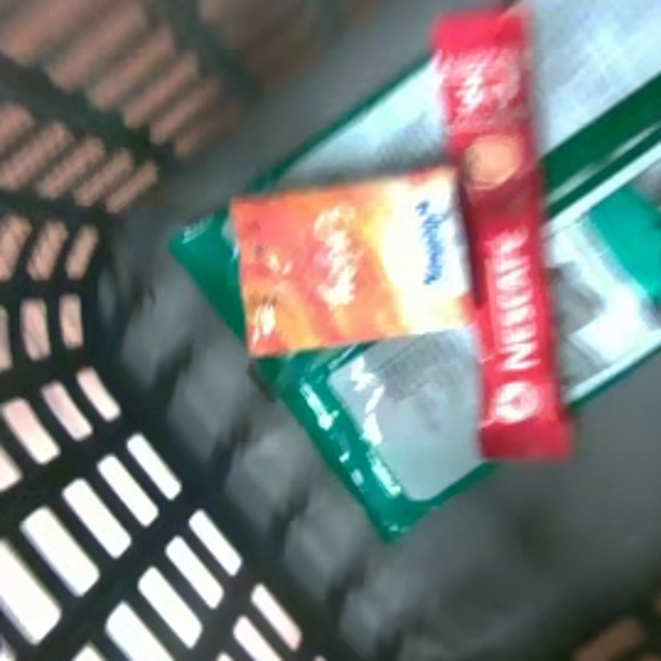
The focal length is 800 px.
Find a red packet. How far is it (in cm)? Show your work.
Pixel: (480, 38)
Endpoints: (478, 14), (526, 458)
Span in the image = √((526 − 478)² + (458 − 14)²) = 447 px
Physical span ≈ 15.9 cm
Depth = focal length × physical span / span in the image = 800 × 15.9 / 447 = 28.5 cm
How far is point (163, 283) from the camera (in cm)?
30.1
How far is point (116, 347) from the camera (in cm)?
30.3
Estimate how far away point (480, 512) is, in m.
0.310
